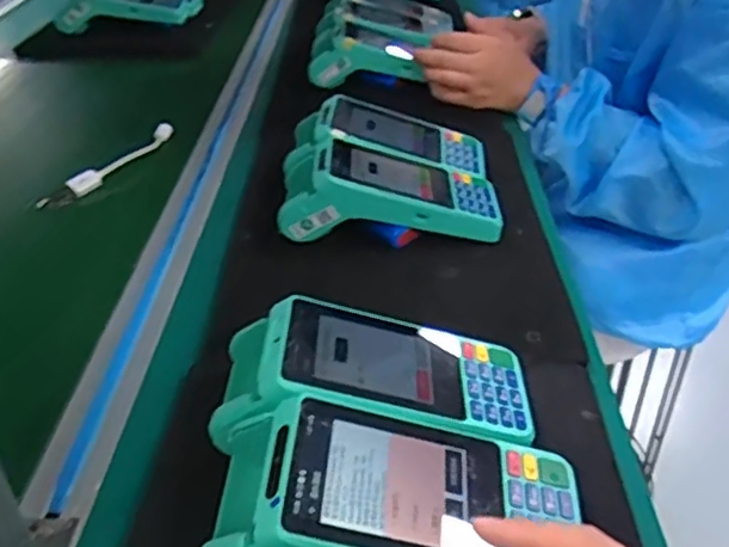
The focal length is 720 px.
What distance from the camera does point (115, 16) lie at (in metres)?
1.037

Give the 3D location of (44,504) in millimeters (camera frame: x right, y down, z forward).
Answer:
(-172, 124, 388)

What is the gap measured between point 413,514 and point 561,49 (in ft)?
2.547

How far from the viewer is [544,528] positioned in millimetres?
270

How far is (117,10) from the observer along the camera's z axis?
103.2cm

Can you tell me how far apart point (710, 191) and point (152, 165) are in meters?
0.574

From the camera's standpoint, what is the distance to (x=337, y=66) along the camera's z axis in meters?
0.827

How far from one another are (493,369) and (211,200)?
0.324m

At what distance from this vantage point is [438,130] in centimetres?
67.4

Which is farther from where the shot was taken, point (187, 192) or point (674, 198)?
point (674, 198)

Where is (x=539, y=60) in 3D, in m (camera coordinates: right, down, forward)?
(0.229, -0.278, 0.941)

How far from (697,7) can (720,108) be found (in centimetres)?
9.8

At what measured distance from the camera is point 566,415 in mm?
423

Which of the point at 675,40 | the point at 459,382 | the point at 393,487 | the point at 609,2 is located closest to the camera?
the point at 393,487

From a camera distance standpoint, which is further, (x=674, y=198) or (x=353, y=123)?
(x=674, y=198)

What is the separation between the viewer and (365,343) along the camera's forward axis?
0.408m

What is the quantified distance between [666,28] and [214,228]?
490 millimetres

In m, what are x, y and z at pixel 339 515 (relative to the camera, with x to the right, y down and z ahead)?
(-0.011, 0.103, 0.308)

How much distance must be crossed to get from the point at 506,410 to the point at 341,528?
13.1 centimetres

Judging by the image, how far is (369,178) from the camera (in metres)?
0.561

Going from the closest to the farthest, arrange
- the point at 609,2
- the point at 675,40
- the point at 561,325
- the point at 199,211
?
the point at 561,325
the point at 199,211
the point at 675,40
the point at 609,2

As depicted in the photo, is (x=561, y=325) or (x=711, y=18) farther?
(x=711, y=18)

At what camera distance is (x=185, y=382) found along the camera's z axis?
1.512 feet
